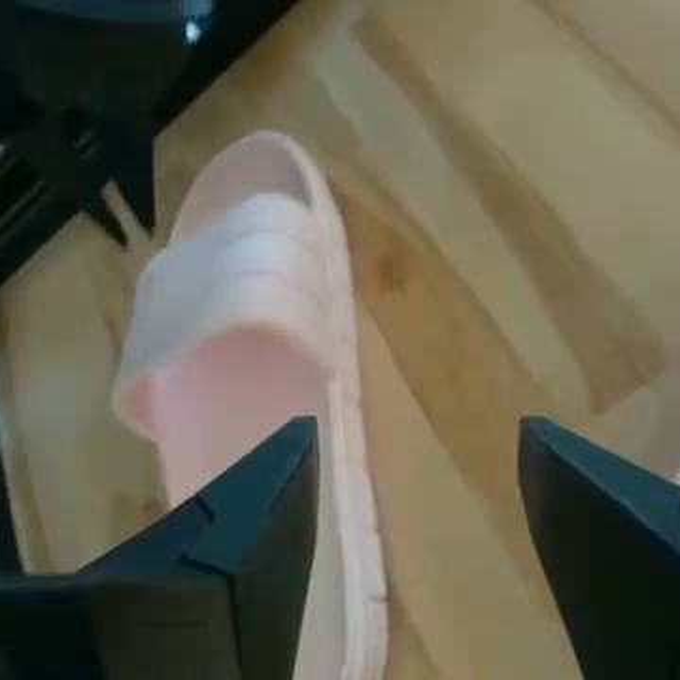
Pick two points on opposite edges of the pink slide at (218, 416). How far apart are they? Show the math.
Physical size: about 9.8 cm
Edge pixels: (130, 426), (359, 401)
Size in the image = sqrt((359 - 130)^2 + (426 - 401)^2) = 230 px
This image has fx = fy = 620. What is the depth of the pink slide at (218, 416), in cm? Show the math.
Distance = focal length * physical size / size in the image = 620 * 9.8 / 230 = 26.4 cm
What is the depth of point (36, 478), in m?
0.335
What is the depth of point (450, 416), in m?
0.234
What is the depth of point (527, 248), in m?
0.240
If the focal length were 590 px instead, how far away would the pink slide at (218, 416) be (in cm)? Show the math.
Distance = focal length * physical size / size in the image = 590 * 9.8 / 230 = 25.1 cm
